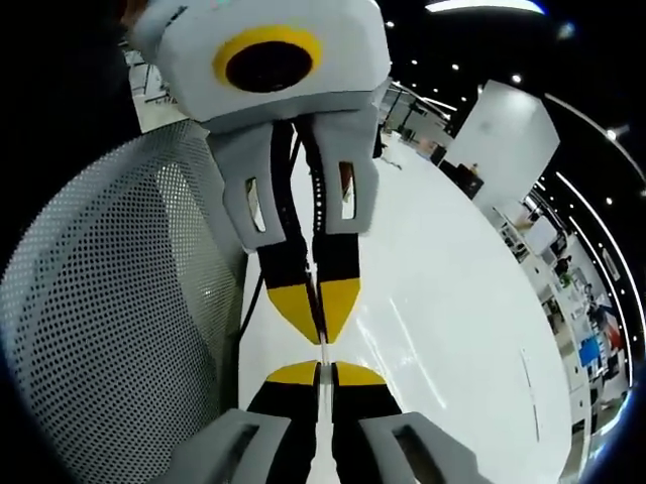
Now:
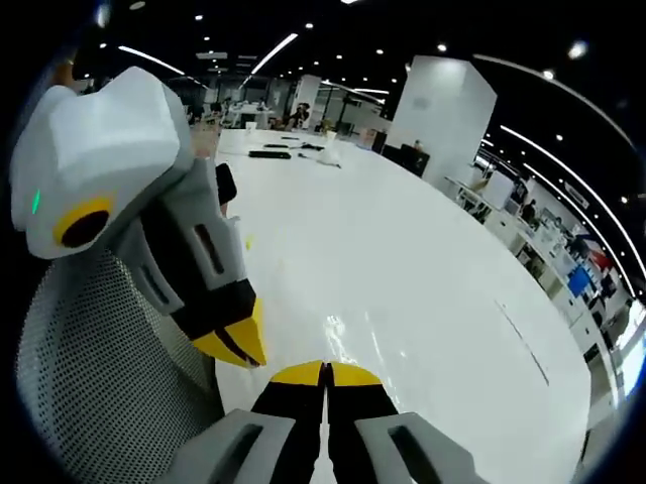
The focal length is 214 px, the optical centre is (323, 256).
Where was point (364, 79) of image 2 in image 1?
[435, 90]
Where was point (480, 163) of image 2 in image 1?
[529, 204]
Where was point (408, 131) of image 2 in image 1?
[467, 152]
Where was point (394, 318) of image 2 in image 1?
[424, 333]
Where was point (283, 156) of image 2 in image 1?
hidden
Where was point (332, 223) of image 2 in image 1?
[384, 221]
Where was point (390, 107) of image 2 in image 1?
[455, 124]
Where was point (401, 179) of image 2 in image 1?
[452, 198]
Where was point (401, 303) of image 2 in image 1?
[434, 319]
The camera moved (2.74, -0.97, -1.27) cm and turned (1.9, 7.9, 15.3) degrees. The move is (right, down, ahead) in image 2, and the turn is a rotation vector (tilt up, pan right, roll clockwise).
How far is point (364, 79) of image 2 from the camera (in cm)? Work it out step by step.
Same point in image 1: (435, 90)
Lens distortion: too large to triangulate
Estimated depth ≈ 383.3 cm
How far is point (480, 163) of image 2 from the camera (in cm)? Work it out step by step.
Same point in image 1: (529, 204)
Lens distortion: too large to triangulate
Estimated depth ≈ 364.3 cm
